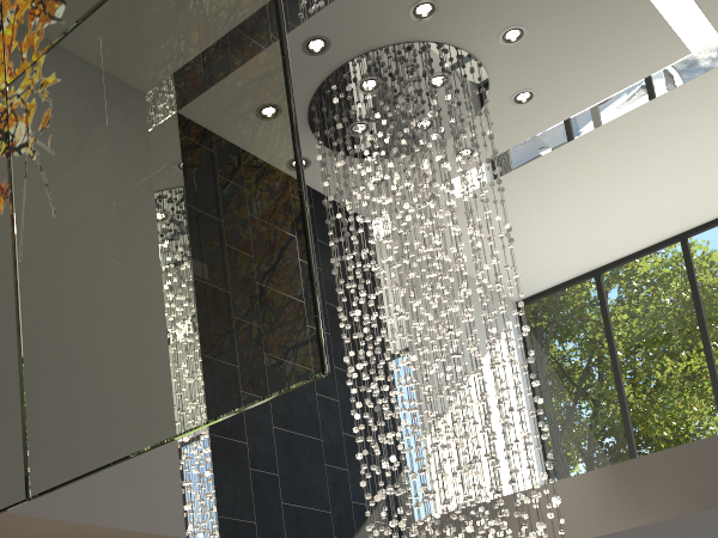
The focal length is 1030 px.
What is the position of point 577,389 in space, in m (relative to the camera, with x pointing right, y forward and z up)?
(2.20, 10.65, -1.21)

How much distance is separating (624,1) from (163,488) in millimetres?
4337

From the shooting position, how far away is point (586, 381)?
10620mm

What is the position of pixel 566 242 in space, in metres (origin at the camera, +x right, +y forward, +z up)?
(1.95, 10.34, 0.21)

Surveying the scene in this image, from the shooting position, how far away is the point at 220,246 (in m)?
1.07

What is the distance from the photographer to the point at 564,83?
8150 mm

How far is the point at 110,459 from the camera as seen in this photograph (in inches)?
42.9

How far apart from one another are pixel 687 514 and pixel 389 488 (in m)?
2.34

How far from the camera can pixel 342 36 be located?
7.32m

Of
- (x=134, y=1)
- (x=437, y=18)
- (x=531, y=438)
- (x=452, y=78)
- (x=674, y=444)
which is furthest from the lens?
(x=531, y=438)

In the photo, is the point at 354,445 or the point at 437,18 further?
the point at 354,445

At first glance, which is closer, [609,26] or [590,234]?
[609,26]

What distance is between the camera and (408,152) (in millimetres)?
8201

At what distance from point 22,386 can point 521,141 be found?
775 cm

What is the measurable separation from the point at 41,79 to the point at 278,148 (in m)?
0.46

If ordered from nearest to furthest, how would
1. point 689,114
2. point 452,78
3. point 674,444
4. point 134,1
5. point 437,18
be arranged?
1. point 134,1
2. point 437,18
3. point 452,78
4. point 689,114
5. point 674,444

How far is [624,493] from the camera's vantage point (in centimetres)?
758

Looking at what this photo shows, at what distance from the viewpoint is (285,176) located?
1.05 meters

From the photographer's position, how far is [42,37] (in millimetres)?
1387

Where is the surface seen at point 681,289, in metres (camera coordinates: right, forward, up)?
(3.05, 10.36, -0.24)

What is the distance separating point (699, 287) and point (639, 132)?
6.89 ft

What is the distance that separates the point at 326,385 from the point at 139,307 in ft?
22.4

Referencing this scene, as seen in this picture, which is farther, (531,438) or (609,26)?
(531,438)
